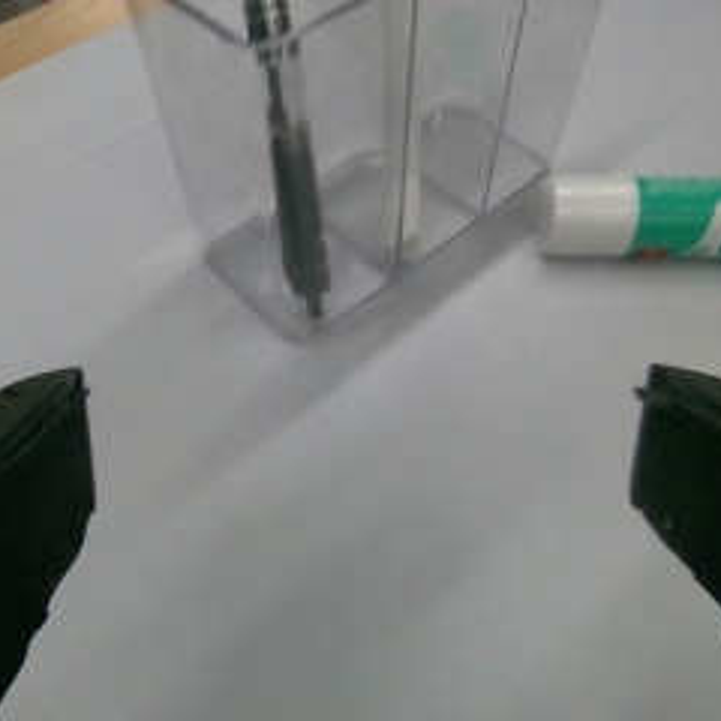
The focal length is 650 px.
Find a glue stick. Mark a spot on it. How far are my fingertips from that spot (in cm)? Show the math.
Where the fingertips would meet: pixel (351, 404), depth ≈ 11.4 cm
Glue stick: pixel (641, 217), depth ≈ 20.0 cm
Forward = object depth − fingertip depth = 20.0 − 11.4 = 8.6 cm
Right of the fingertips ≈ 9.7 cm
Down from the fingertips ≈ -5.2 cm
Straight-line distance = √(forward² + right² + down²) = √(8.6² + 9.7² + (-5.2)²) = 14.0 cm
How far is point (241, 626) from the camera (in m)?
0.163
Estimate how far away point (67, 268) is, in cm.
23.8
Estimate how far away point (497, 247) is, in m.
0.227
